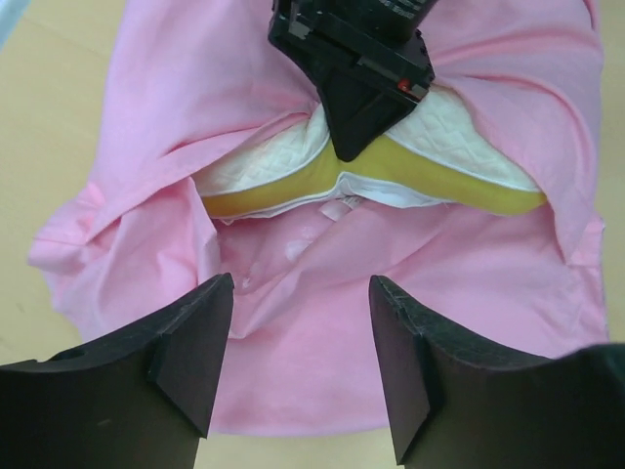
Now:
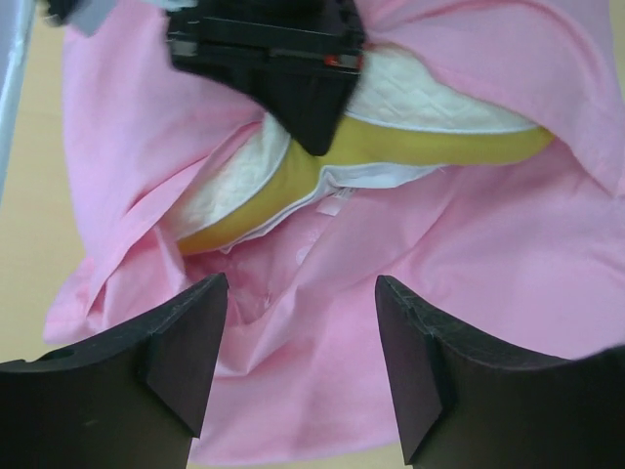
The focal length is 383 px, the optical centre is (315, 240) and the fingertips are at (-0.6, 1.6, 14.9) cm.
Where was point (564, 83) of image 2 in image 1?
[566, 164]
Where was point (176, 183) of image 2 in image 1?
[218, 143]
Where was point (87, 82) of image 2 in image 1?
[148, 25]
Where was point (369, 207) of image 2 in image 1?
[373, 219]
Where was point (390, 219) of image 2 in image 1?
[384, 235]
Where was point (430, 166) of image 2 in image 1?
[438, 199]
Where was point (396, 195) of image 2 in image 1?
[397, 216]
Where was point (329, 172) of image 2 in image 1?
[346, 178]
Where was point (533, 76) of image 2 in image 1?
[547, 152]
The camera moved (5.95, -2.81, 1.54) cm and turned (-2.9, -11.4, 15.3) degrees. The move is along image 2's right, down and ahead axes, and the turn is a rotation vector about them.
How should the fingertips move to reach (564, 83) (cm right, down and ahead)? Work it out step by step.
Same point in image 1: (566, 164)
Lens distortion: small
With the camera's turn undone = (566, 164) rotated by (2.9, 11.4, -15.3) degrees = (658, 42)
Disparity in x = 658 − 564 = 94 px
Pixels from centre = 658 − 315 = 343 px
Depth = (focal length × move right − pixels from centre × move ahead) ÷ disparity = (383 × 5.95 − 343 × 1.54) ÷ 94 = (2278.85 − 528.22) ÷ 94 = 1750.63 ÷ 94 = 18.6 cm
Right of the camera ≈ 12.3 cm
Down from the camera ≈ -7.7 cm
From the fingertips = (right, down, depth) − fingertips = (12.3, -7.7, 18.6) − (-0.6, 1.6, 14.9) = (12.9, -9.3, 3.7) cm
Would closing now pinch that exact spot? no
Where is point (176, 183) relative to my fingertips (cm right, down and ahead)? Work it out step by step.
Same point in image 1: (218, 143)
Lens distortion: small
With the camera's turn undone = (218, 143) rotated by (2.9, 11.4, -15.3) degrees = (271, 145)
Disparity in x = 271 − 176 = 95 px
Pixels from centre = 271 − 315 = -44 px
Depth = (focal length × move right − pixels from centre × move ahead) ÷ disparity = (383 × 5.95 − (-44) × 1.54) ÷ 95 = (2278.85 − (-67.76)) ÷ 95 = 2346.61 ÷ 95 = 24.7 cm
Right of the camera = (x − centre x) × depth ÷ focal length = (176 − 315) × 24.7 ÷ 383 = -9.0 cm
Down from the camera = (y − centre y) × depth ÷ focal length = (183 − 240) × 24.7 ÷ 383 = -3.7 cm
From the fingertips = (right, down, depth) − fingertips = (-9.0, -3.7, 24.7) − (-0.6, 1.6, 14.9) = (-8.4, -5.3, 9.8) cm
Would closing now pinch that exact spot? no
